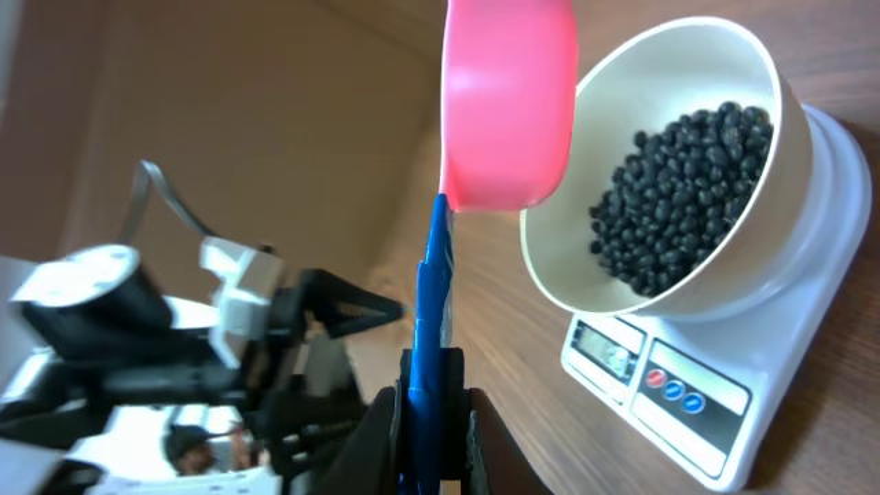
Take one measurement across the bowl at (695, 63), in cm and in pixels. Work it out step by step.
True size ≈ 15.2 cm
Edges: (615, 314), (743, 28)
Apparent size = √((743 − 615)² + (314 − 28)²) = 313 px
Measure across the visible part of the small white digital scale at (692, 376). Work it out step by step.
True size ≈ 19.7 cm
Edges: (635, 428), (862, 154)
Apparent size = √((862 − 635)² + (428 − 154)²) = 356 px
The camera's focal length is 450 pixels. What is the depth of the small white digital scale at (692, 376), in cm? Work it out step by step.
Distance = focal length × true size ÷ apparent size = 450 × 19.7 ÷ 356 = 24.9 cm
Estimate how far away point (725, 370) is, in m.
0.243
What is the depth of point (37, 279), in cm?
27.1
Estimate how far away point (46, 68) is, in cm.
79.1
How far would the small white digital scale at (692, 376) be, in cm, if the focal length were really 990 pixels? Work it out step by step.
Distance = focal length × true size ÷ apparent size = 990 × 19.7 ÷ 356 = 54.8 cm
